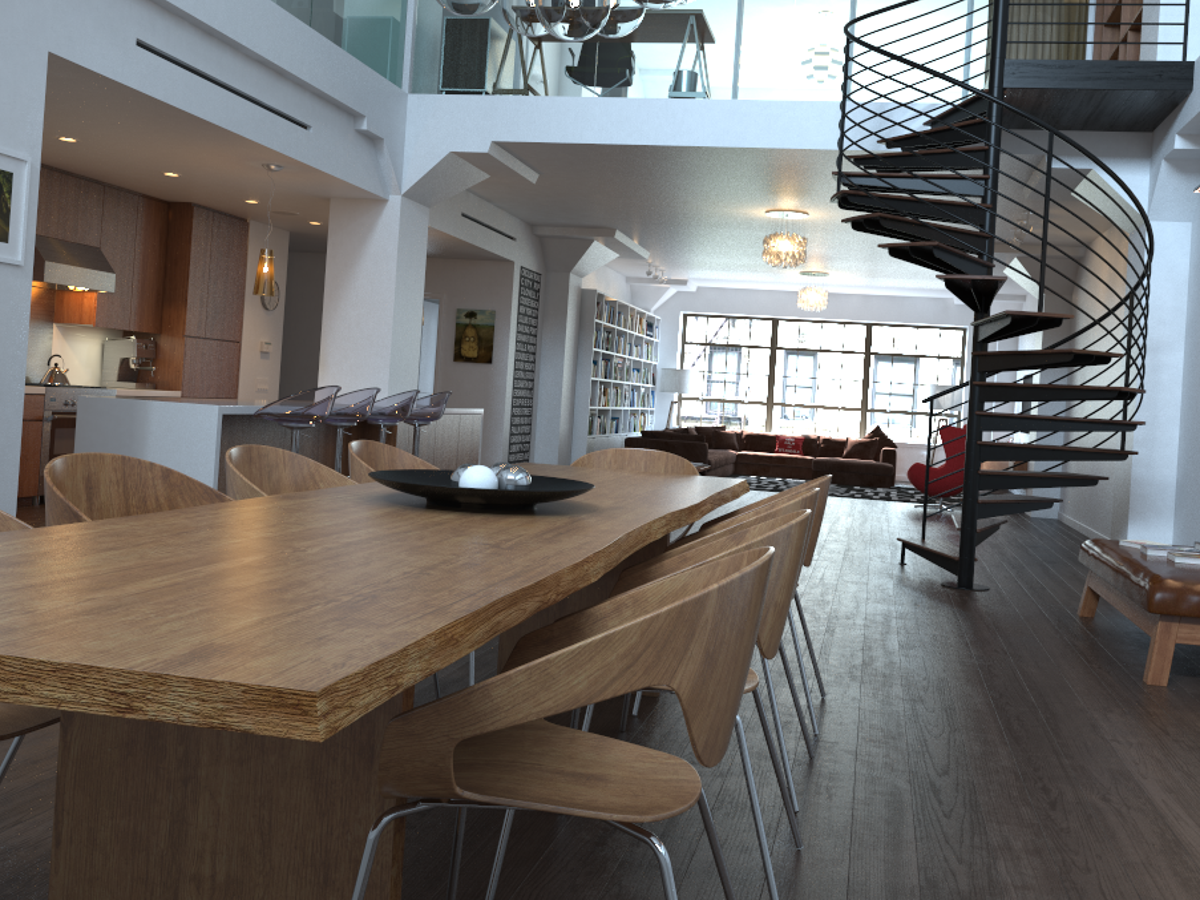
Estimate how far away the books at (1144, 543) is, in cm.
617.2
